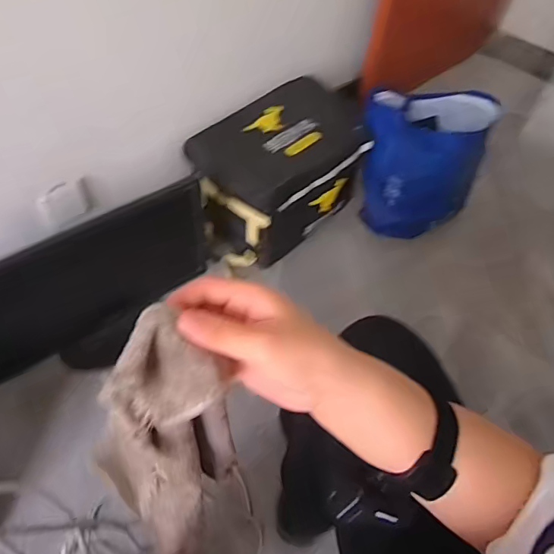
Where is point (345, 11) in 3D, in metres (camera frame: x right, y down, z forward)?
(0.193, -0.748, 1.321)

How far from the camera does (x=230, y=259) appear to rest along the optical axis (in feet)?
4.01

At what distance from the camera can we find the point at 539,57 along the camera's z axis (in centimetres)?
192.9

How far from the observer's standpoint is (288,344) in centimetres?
27.4

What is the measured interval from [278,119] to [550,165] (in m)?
1.52

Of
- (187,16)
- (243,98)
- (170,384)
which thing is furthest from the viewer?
(243,98)

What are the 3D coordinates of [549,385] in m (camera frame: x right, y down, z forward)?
(0.631, 0.252, 1.087)

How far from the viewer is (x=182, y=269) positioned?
101.2 centimetres

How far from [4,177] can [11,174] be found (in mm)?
15

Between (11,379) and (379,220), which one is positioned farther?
(379,220)

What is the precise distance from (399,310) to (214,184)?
1.699 feet

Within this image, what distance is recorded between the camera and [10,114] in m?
0.84

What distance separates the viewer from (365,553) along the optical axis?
471 mm

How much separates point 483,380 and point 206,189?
0.77m

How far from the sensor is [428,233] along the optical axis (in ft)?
4.16

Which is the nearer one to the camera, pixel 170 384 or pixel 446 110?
pixel 170 384

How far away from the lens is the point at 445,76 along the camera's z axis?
160.6cm

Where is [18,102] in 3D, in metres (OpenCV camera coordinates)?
(-0.464, -0.314, 0.843)

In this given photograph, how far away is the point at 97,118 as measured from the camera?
967mm

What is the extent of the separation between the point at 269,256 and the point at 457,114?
24.50 inches

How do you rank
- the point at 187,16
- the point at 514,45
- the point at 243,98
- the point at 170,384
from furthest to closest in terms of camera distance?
the point at 514,45
the point at 243,98
the point at 187,16
the point at 170,384

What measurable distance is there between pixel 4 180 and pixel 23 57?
8.74 inches

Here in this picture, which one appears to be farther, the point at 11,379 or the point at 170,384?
the point at 11,379
